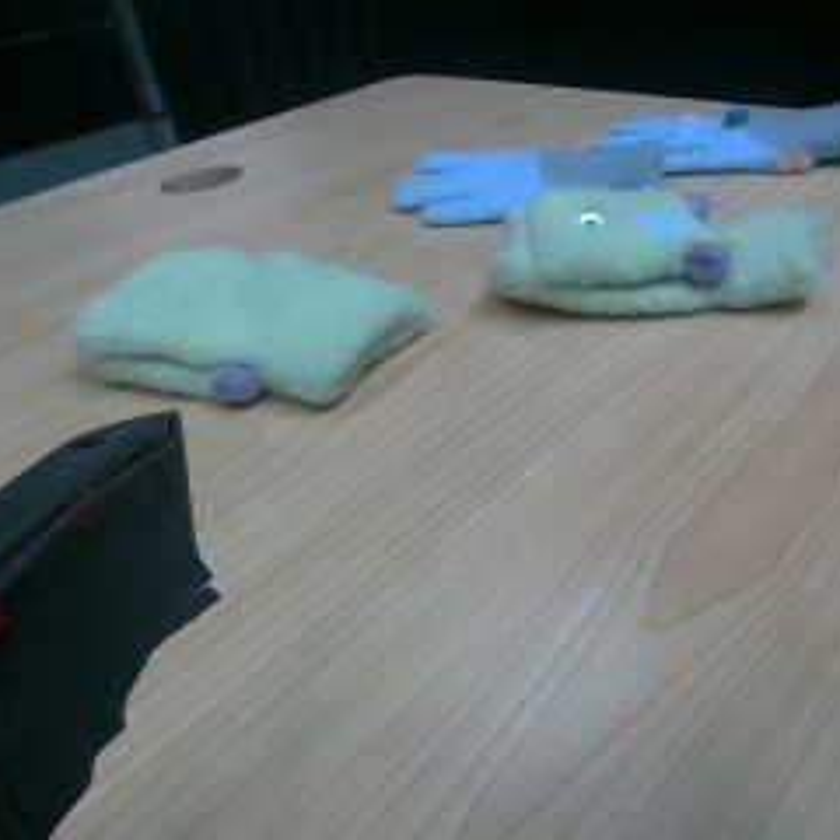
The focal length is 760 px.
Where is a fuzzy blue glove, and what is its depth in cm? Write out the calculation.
Position in the image: (470, 183)
Endpoints: (396, 190), (658, 176)
Size in pixels = √((658 - 396)² + (190 - 176)²) = 262 px
Real size ≈ 12.8 cm
Depth = focal length × real size / size in pixels = 760 × 12.8 / 262 = 37.1 cm
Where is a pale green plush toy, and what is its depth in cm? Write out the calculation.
Position in the image: (614, 253)
Endpoints: (498, 252), (820, 252)
Size in pixels = 820 - 498 = 322 px
Real size ≈ 11.0 cm
Depth = focal length × real size / size in pixels = 760 × 11.0 / 322 = 26.0 cm
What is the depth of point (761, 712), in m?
0.142
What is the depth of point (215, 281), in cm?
27.3
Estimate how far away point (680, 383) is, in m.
0.231
